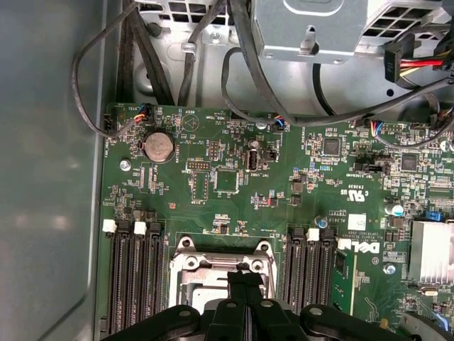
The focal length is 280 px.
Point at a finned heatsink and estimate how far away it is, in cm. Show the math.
Position in the image: (433, 249)
Edge pixels: (431, 222), (431, 283)
Size in the image = 283 - 222 = 61 px
Physical size ≈ 4.3 cm
Depth = focal length × physical size / size in the image = 280 × 4.3 / 61 = 19.7 cm
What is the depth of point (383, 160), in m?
0.202
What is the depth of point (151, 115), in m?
0.189
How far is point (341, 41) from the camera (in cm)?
11.9
